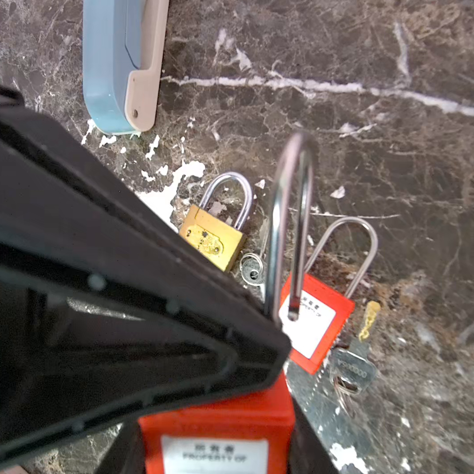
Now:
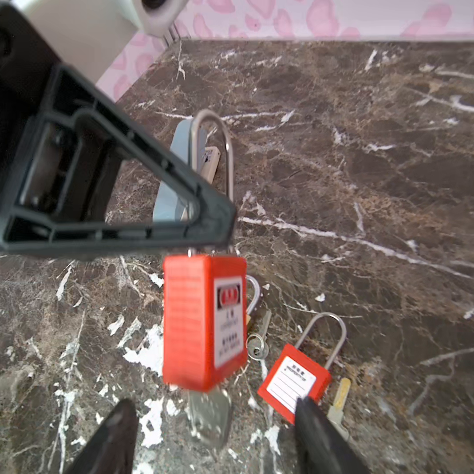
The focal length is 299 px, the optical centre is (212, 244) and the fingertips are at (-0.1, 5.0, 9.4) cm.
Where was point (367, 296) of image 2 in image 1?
[409, 184]
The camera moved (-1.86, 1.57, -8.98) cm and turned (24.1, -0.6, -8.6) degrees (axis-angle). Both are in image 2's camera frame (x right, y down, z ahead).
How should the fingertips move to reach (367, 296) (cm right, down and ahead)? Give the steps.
Match in image 1: (409, 184)
Lens distortion: small
Without the rotation = (409, 184) rotated by (-24.1, 0.6, 8.6) degrees = (416, 343)
Parallax in x = 416 − 367 = 49 px
Pixels from centre = 416 − 212 = 204 px
Depth = (focal length × move right − pixels from centre × move ahead) ÷ parallax = (299 × (-1.86) − 204 × (-8.98)) ÷ 49 = (-556.14 − (-1831.92)) ÷ 49 = 1275.78 ÷ 49 = 26.0 cm
Right of the camera ≈ 13.5 cm
Down from the camera ≈ 4.2 cm
From the fingertips = (right, down, depth) − fingertips = (13.5, 4.2, 26.0) − (-0.1, 5.0, 9.4) = (13.6, -0.8, 16.6) cm
Between the fingers? no
